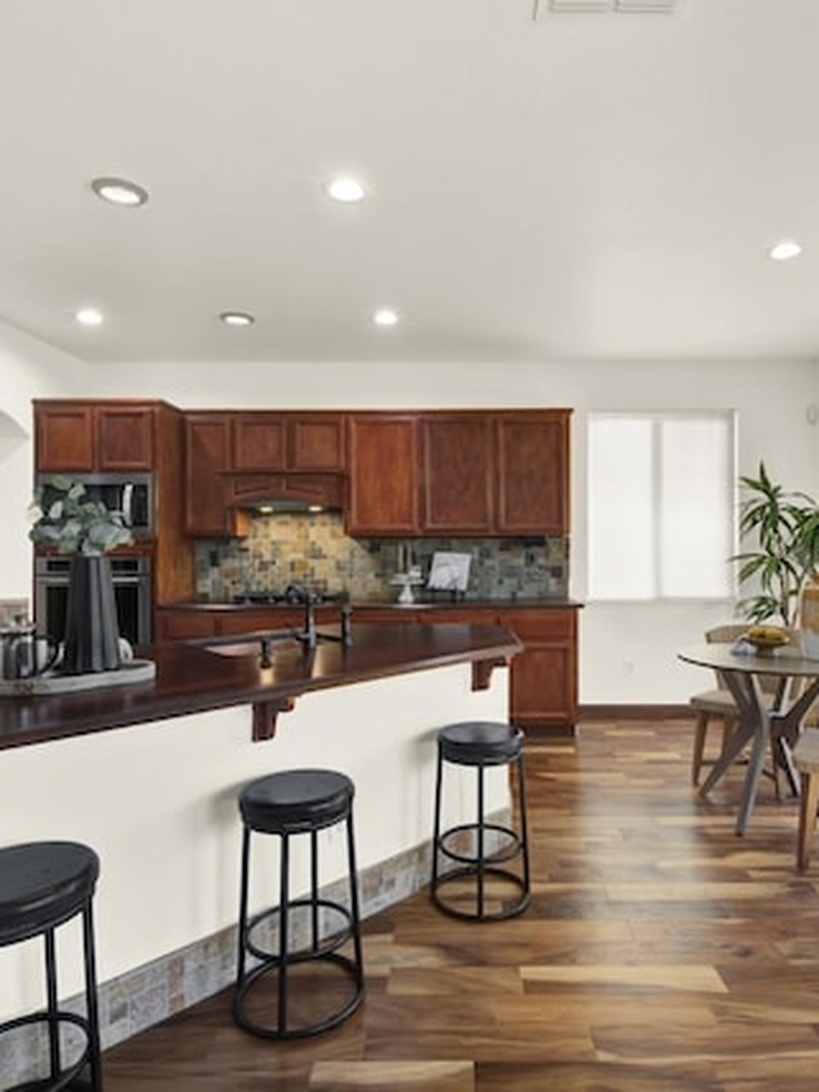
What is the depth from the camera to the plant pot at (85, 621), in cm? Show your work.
Edges: (91, 551), (91, 674)
Real size across the line of sight ≈ 36.3 cm
Size in pixels = 674 - 551 = 123 px
Focal length ≈ 670 px
Distance = focal length * real size / size in pixels = 670 * 36.3 / 123 = 197.7 cm
